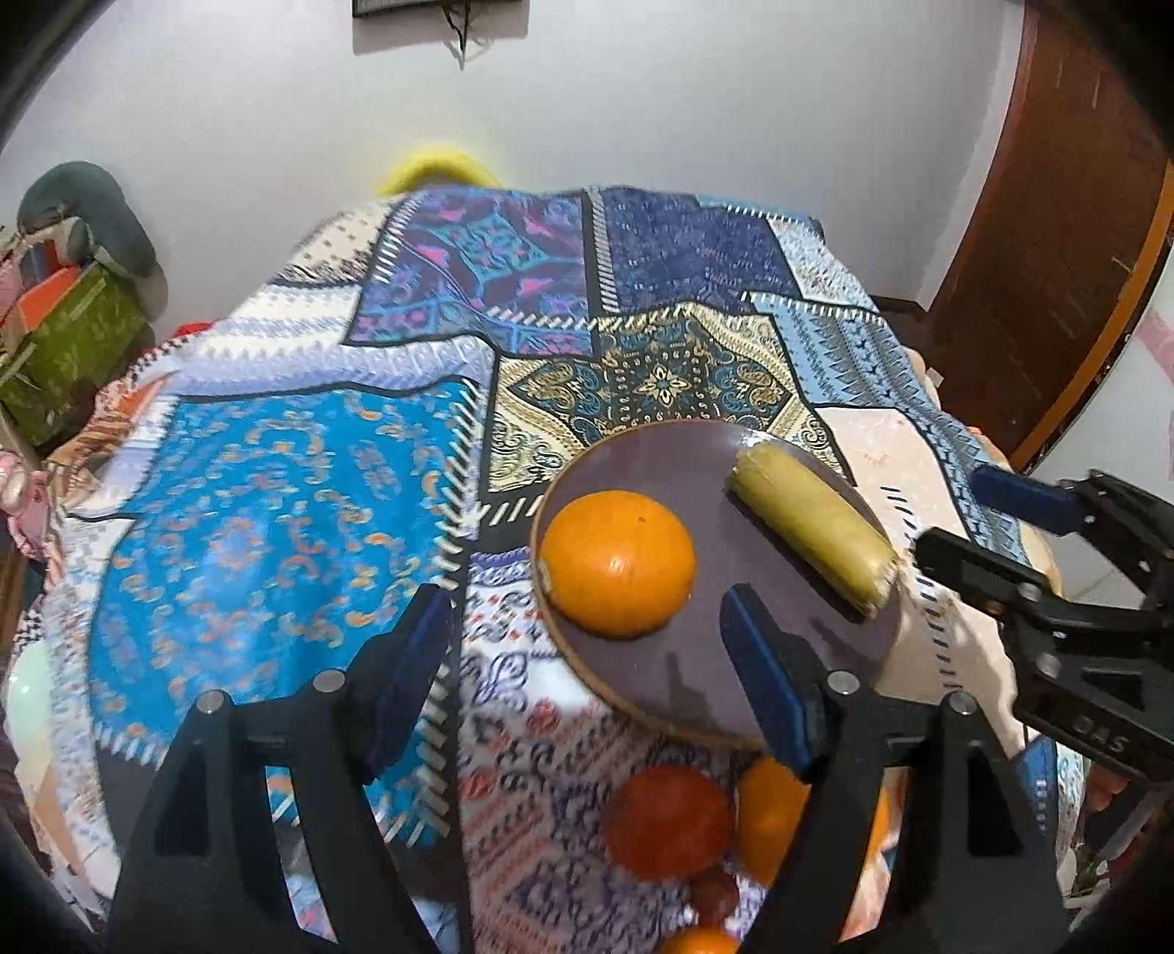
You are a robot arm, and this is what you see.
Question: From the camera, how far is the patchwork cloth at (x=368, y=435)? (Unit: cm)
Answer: 24.8 cm.

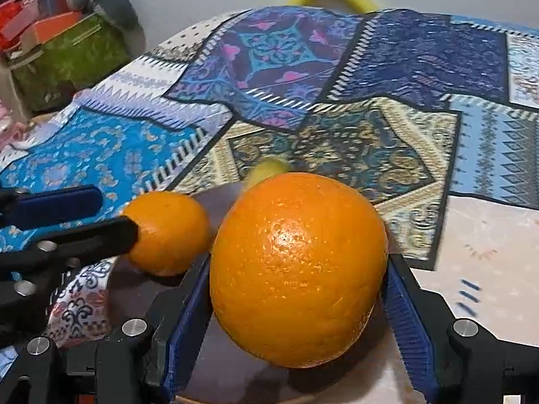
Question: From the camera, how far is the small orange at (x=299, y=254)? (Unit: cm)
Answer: 9.3 cm.

